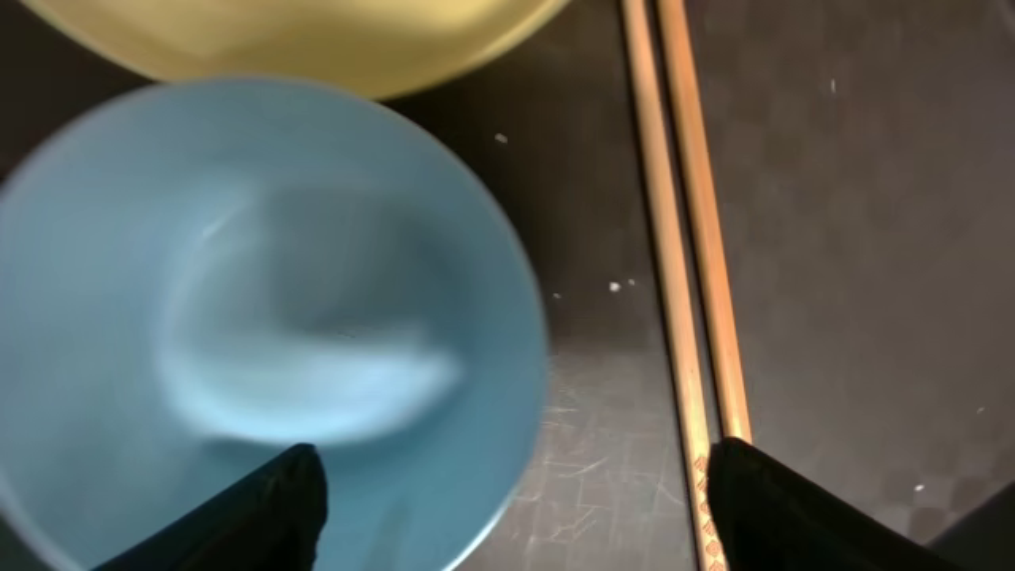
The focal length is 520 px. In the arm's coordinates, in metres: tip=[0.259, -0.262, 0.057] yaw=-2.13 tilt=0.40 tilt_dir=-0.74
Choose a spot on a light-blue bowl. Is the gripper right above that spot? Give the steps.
Light-blue bowl: at (270, 295)
Spot straight below the gripper: (492, 384)
Offset right in the image ≈ -0.066 m
Offset up in the image ≈ 0.027 m
Image right, in the arm's axes = (cos(yaw), sin(yaw)) = (cos(-2.13), sin(-2.13)) = (-0.531, -0.848)
Image up, in the arm's axes = (-sin(yaw), cos(yaw)) = (0.848, -0.531)
Move = offset right · image right + offset up · image up = -0.066 · (-0.531, -0.848) + 0.027 · (0.848, -0.531) = (0.058, 0.042) m
Target = tip + move = (0.259, -0.262) + (0.058, 0.042) = (0.317, -0.220) m
Distance to move = √(0.058² + 0.042²) = 0.072 m
Lined up (within 0.02 m)? 0.072 ≥ 0.02, so no
